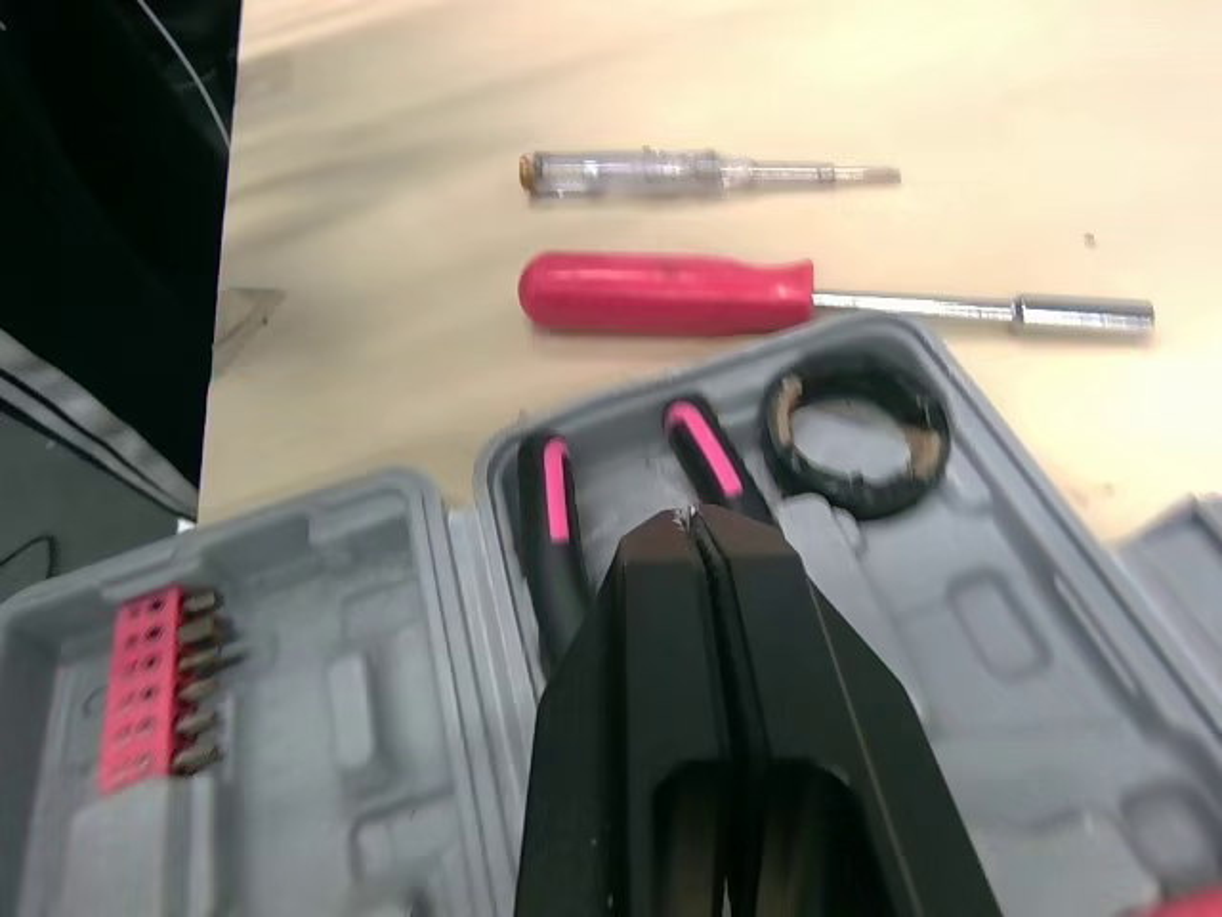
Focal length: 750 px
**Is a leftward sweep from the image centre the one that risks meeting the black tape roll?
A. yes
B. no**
B

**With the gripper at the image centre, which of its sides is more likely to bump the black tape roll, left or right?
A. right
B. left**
A

